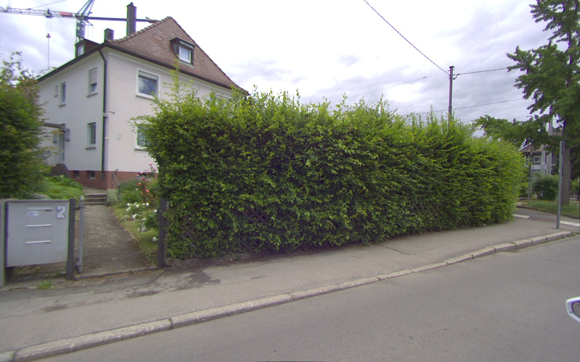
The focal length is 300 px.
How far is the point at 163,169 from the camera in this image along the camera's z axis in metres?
5.09

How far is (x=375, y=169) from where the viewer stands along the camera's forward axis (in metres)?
7.13

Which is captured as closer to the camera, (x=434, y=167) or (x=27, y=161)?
(x=27, y=161)

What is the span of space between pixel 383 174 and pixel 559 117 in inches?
595

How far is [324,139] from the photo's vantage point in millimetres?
6592

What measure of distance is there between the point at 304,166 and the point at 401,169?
303 cm

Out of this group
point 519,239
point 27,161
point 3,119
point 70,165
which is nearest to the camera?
point 3,119

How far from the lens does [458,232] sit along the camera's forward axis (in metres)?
8.20

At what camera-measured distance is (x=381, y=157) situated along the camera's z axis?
7479mm

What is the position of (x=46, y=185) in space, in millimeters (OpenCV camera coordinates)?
(-9983, 104, 12112)

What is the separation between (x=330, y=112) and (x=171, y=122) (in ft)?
11.3

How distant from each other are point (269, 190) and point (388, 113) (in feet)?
13.7

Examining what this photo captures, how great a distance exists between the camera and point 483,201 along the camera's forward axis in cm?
995

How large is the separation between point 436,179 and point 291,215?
4.76 metres

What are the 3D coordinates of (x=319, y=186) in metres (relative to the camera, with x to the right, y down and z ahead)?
(0.60, 0.06, 6.57)

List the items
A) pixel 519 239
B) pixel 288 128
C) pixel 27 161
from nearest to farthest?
1. pixel 27 161
2. pixel 288 128
3. pixel 519 239

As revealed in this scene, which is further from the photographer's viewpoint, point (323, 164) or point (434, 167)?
point (434, 167)

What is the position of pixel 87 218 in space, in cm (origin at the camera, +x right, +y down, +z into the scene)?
(-622, 104, 905)

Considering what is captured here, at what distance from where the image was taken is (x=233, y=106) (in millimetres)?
6062

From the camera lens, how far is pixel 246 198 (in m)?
5.78

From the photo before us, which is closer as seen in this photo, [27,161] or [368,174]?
[27,161]

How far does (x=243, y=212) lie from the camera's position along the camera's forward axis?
5.72 meters

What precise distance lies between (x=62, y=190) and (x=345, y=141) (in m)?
11.8
